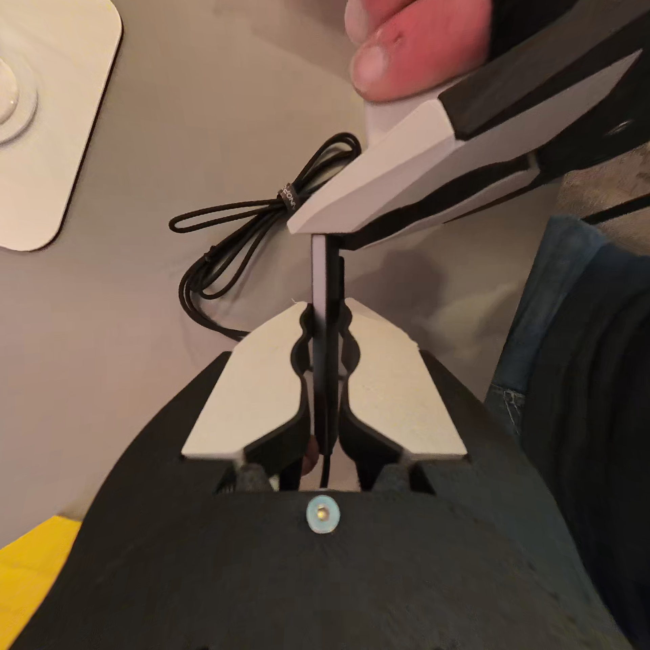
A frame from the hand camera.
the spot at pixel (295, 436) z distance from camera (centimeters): 7
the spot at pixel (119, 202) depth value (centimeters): 23
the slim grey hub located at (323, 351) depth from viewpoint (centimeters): 13
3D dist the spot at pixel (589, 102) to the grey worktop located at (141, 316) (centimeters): 29
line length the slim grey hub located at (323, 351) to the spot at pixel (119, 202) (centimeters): 24
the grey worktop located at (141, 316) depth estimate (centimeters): 24
